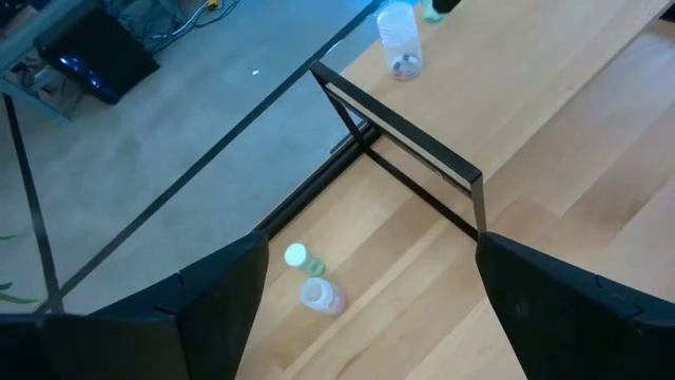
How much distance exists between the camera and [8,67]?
7.134 ft

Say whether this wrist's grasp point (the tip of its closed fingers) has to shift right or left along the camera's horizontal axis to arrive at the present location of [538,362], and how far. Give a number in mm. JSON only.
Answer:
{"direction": "right", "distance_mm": 35}

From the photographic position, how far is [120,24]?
223.2 cm

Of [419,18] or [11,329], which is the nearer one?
[11,329]

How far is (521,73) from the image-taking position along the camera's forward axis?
293mm

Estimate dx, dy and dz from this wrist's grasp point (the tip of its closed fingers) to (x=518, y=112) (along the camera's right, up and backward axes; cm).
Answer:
(13.5, 8.5, -16.8)

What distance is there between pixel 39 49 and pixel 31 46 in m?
0.17

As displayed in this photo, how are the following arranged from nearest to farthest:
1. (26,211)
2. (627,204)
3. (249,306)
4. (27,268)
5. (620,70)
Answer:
1. (249,306)
2. (627,204)
3. (620,70)
4. (27,268)
5. (26,211)

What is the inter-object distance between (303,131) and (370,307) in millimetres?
1421

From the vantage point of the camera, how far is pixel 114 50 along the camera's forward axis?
2292mm

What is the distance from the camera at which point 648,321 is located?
0.182ft

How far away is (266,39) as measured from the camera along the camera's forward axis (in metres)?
2.19

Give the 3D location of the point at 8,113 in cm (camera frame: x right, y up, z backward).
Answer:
(-286.7, 68.6, -291.9)

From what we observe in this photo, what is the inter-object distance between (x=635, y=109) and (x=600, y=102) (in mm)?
35

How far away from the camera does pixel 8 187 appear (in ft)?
7.75

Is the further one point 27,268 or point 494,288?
point 27,268

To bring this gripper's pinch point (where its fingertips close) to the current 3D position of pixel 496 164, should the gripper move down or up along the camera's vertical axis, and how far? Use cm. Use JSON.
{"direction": "up", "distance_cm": 4.1}

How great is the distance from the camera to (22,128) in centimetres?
272.0

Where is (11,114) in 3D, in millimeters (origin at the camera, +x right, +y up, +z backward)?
(-2831, 673, -2900)

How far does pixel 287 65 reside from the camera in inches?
78.78

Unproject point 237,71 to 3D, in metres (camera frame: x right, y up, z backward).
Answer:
(-0.647, 0.764, -2.133)

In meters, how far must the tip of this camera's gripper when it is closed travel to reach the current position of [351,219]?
0.34

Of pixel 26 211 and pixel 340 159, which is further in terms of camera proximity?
pixel 26 211

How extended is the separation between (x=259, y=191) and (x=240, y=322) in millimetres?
1584

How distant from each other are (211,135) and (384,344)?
1.82 metres

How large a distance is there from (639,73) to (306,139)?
4.561 ft

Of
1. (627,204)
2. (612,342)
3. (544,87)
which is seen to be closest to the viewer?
(612,342)
